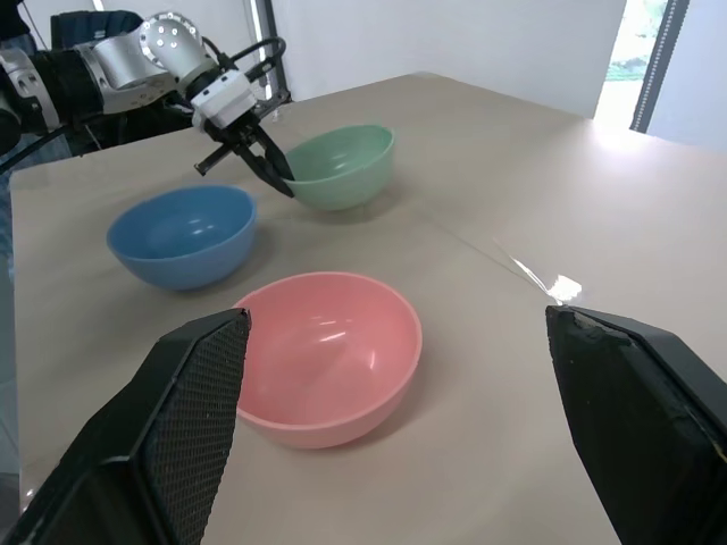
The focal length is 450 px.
Question: Point column 341, row 185 is how far from the camera (m)?
Answer: 0.440

Question: how far behind point column 399, row 421, depth-wise, is point column 283, row 164 (m)?
Answer: 0.160

Question: is point column 560, row 250 more distant from the lens than point column 624, row 303
Write 1 for yes and 0 for no.
Answer: 1

Question: Of the two, point column 617, row 378 and point column 320, row 208, which one is farther back?
Answer: point column 320, row 208

Question: Point column 617, row 378 is how far from point column 624, row 303 (m)?
Answer: 0.342

